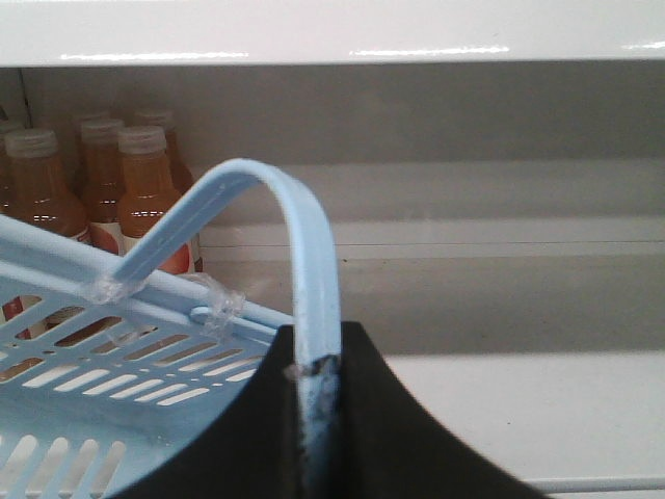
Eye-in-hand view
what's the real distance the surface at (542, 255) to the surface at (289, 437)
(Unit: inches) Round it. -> 26 inches
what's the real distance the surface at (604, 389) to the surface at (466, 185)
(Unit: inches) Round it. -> 11 inches
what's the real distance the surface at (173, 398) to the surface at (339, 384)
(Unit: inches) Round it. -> 9 inches
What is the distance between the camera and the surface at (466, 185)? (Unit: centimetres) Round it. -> 62 centimetres
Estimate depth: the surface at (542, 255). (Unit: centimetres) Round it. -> 66 centimetres
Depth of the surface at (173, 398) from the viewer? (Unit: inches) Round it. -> 11 inches
